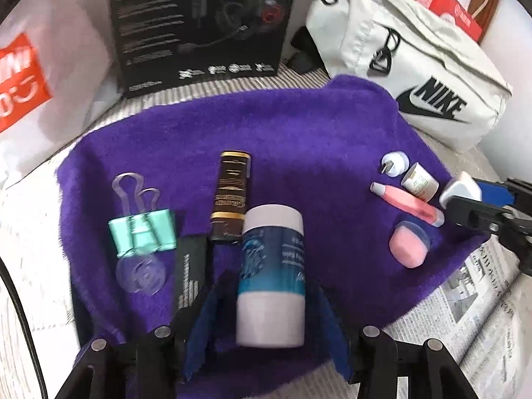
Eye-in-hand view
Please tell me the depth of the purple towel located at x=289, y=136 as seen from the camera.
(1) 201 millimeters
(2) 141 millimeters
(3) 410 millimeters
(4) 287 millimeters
(1) 201 millimeters

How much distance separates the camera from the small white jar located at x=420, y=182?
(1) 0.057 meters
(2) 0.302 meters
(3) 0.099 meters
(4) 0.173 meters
(4) 0.173 meters

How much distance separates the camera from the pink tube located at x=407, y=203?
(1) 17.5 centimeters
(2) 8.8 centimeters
(1) 17.5 centimeters

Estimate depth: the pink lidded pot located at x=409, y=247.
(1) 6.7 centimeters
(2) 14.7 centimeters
(2) 14.7 centimeters

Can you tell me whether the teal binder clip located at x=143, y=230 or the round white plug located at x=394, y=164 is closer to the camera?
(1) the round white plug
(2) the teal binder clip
(2) the teal binder clip

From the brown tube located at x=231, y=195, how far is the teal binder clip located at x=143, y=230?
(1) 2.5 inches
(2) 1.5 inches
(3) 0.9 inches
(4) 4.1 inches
(1) 2.5 inches

